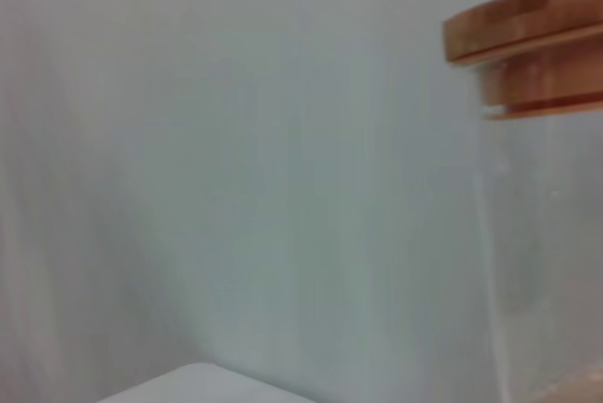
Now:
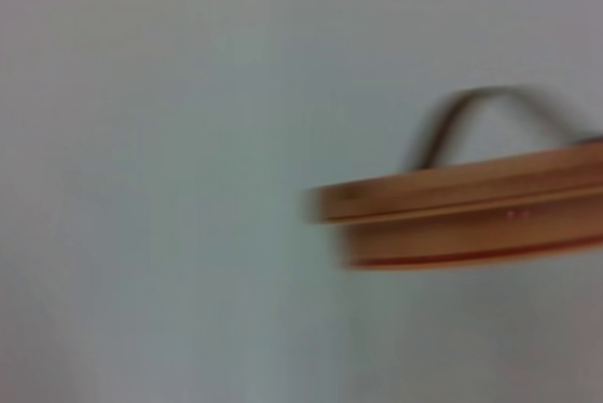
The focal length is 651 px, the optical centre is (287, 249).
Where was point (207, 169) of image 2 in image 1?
[290, 54]
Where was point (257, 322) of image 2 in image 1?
[344, 222]
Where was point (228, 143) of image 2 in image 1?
[313, 22]
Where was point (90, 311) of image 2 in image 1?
[170, 215]
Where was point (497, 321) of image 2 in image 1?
out of view
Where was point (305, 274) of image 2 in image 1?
[400, 168]
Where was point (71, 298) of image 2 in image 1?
[152, 202]
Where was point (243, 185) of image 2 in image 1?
[330, 69]
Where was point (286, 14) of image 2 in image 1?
out of view
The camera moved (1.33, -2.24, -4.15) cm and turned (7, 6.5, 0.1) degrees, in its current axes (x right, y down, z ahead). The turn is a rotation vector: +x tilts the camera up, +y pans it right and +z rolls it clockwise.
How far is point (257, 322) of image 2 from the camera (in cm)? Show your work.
Same point in image 1: (344, 222)
Lens distortion: small
Without the rotation = (344, 222) rotated by (-7, -6.5, -0.1) degrees = (270, 302)
Shift in y = 302 - 322 = -20 px
Pixels from centre = 302 - 249 = 53 px
Depth = (focal length × move down - pixels from centre × move ahead) / shift = (651 × (-2.24) - 53 × (-4.15)) / (-20) = (-1458.24 - (-219.95)) / (-20) = -1238.29 / (-20) = 61.9 cm
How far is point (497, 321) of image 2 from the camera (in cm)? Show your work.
Same point in image 1: out of view, so can't triangulate
Depth ≈ 44.2 cm
